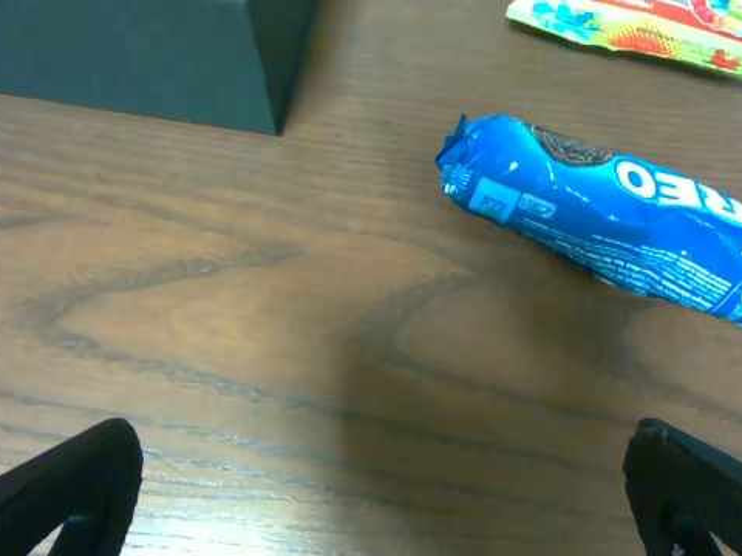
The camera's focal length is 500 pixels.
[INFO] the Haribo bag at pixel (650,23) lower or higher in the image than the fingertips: Higher.
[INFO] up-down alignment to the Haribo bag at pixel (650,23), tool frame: 8.3 centimeters up.
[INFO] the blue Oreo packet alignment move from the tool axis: 10.8 centimeters right; 1.0 centimeters up.
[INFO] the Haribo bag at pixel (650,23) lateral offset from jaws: 13.6 centimeters right.
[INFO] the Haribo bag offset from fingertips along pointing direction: 21.4 centimeters.
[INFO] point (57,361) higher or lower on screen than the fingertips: Higher.
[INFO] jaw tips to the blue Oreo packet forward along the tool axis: 11.1 centimeters.
